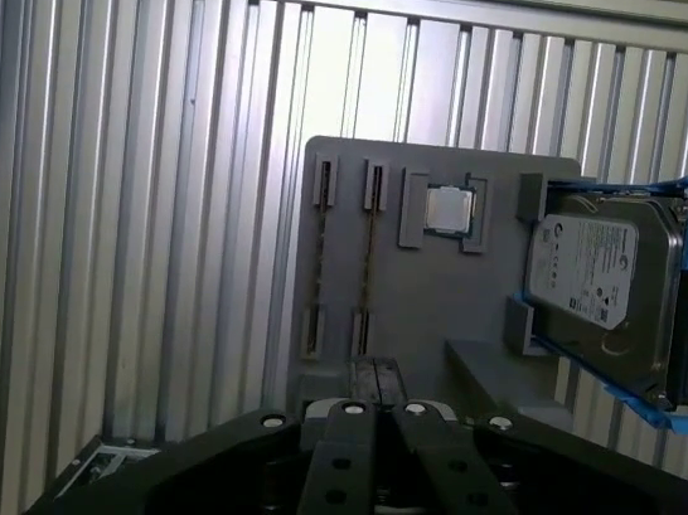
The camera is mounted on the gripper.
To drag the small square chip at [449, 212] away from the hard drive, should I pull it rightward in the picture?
No.

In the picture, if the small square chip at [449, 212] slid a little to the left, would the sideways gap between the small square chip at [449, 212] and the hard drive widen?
Yes.

